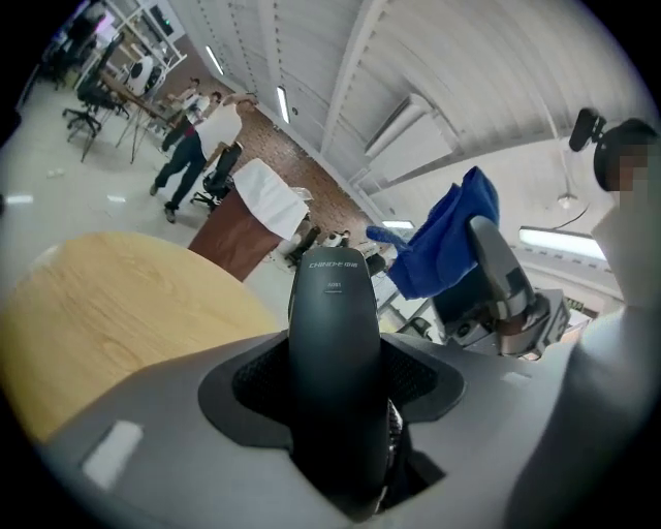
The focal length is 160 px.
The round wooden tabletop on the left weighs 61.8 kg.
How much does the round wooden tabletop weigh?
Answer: The round wooden tabletop weighs 61.8 kg.
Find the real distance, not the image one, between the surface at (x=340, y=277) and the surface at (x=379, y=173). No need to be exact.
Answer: 2.9 metres
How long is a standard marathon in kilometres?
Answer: A standard marathon is about 42.195 kilometres long.
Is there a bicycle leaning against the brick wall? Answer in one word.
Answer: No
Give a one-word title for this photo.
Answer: Workshop
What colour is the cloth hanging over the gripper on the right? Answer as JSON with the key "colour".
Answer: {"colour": "blue"}
